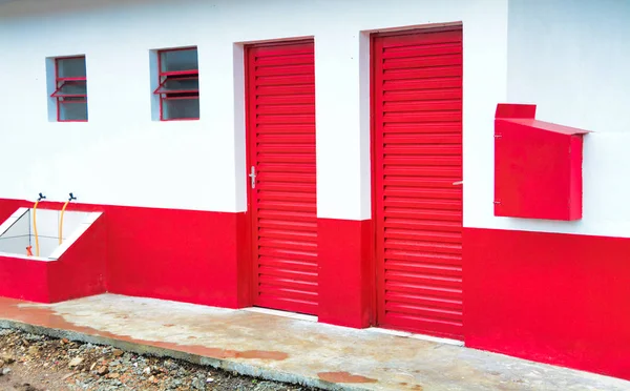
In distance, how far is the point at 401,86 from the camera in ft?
26.3

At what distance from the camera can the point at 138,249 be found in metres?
9.87

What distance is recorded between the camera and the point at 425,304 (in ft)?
26.2

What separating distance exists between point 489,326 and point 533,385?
87cm

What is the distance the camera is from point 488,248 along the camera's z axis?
7.20m

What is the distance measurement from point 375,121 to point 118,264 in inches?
141

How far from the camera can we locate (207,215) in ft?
30.4

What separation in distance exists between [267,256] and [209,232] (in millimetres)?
642

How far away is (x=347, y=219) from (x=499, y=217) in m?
1.55

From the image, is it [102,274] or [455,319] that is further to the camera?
[102,274]

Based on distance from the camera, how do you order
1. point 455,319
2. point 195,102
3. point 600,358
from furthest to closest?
1. point 195,102
2. point 455,319
3. point 600,358

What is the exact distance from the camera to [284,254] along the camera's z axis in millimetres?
9000

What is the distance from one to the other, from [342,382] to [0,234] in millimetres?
5563

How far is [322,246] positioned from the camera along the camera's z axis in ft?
27.5

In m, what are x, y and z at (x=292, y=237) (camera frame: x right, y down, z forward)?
(-0.22, 0.40, 8.94)

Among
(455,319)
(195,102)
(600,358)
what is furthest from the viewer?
(195,102)

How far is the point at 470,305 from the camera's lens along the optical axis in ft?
24.1

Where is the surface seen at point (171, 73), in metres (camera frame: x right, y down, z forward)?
(-1.51, -1.29, 9.64)

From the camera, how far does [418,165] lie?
7977 millimetres

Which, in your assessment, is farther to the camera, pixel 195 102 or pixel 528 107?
pixel 195 102

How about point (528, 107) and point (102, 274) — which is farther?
point (102, 274)

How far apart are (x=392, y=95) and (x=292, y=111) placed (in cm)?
118

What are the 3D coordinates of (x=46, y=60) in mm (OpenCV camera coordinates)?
(-3131, -1575, 10703)
